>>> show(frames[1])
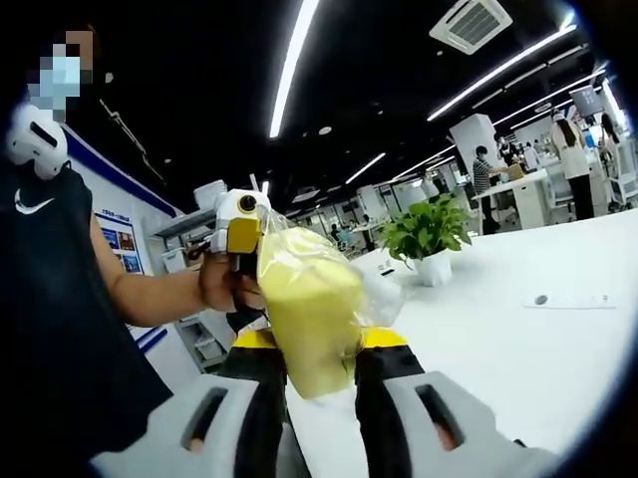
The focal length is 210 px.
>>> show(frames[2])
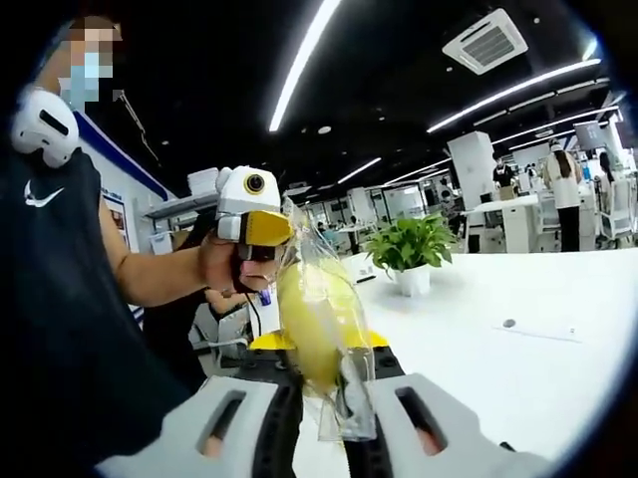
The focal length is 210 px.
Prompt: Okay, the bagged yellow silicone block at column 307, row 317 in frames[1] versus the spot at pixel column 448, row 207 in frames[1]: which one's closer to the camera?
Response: The bagged yellow silicone block at column 307, row 317 in frames[1].

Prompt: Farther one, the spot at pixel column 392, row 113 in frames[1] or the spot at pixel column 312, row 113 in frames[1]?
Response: The spot at pixel column 392, row 113 in frames[1].

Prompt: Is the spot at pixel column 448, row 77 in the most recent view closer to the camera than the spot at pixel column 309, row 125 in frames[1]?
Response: Yes.

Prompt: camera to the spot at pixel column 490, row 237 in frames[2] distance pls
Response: 3.2 m.

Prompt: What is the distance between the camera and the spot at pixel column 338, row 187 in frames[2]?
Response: 5.8 m.

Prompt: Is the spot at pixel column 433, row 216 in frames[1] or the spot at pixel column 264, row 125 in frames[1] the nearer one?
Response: The spot at pixel column 433, row 216 in frames[1].

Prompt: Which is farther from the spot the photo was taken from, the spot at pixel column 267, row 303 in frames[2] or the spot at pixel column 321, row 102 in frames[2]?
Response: The spot at pixel column 321, row 102 in frames[2].

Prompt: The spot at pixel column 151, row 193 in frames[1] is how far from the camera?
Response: 2.3 m.

